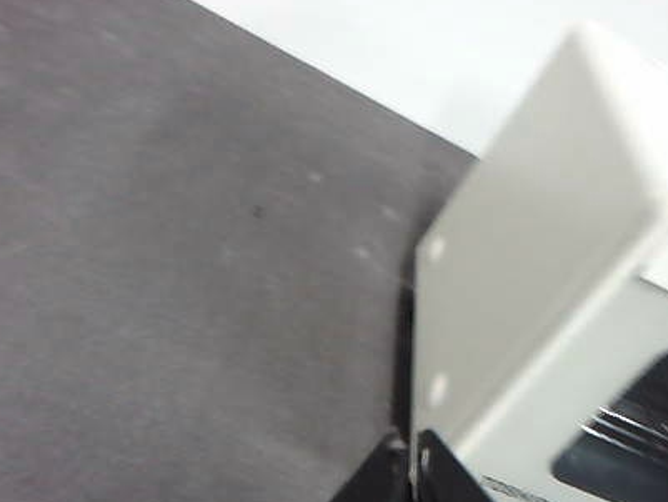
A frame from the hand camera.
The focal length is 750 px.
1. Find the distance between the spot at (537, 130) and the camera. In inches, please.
About 14.8 inches
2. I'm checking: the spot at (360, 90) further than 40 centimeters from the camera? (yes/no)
Yes
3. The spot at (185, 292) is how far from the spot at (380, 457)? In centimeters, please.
About 31.9 centimeters
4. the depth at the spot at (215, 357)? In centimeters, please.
About 38.6 centimeters
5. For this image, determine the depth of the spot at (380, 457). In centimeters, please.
About 10.6 centimeters
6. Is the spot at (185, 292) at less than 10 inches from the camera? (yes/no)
No
